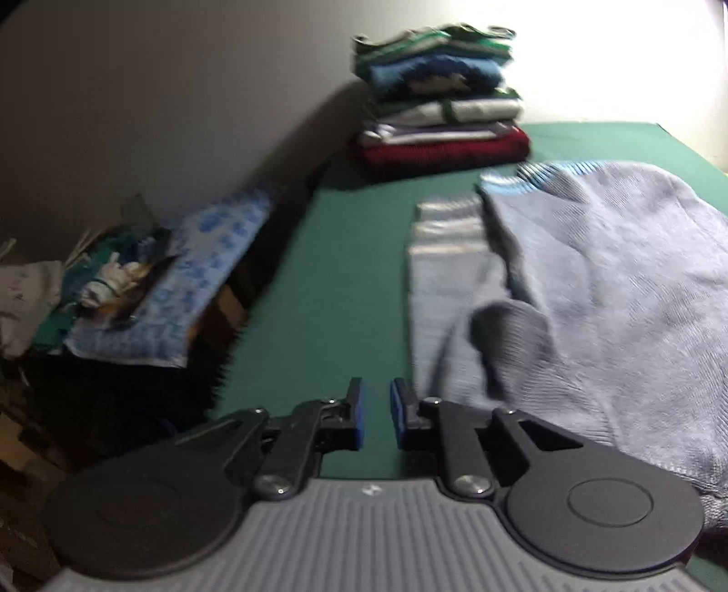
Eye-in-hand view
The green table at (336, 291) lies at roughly 34 cm from the camera.
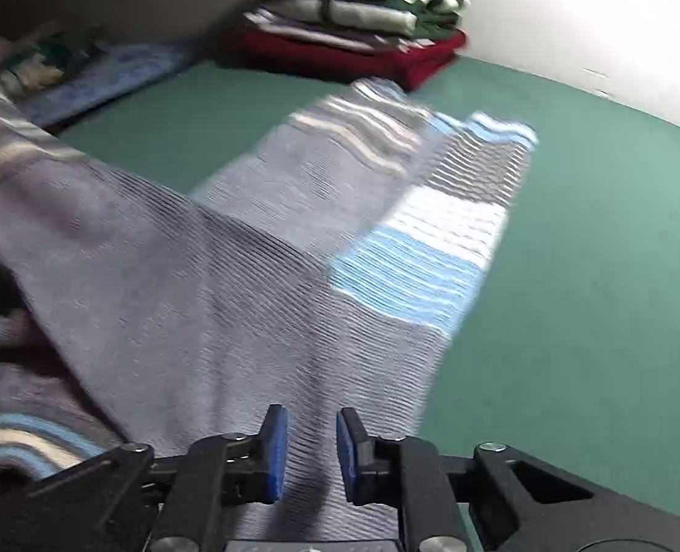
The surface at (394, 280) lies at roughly 26 cm from the camera.
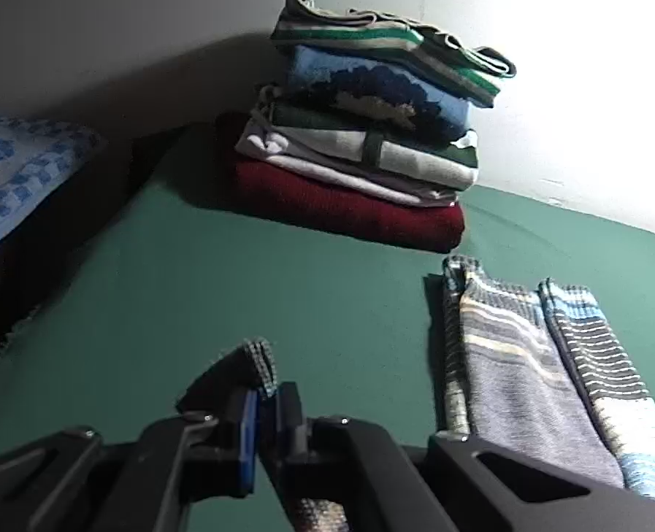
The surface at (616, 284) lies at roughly 64 cm from the camera.
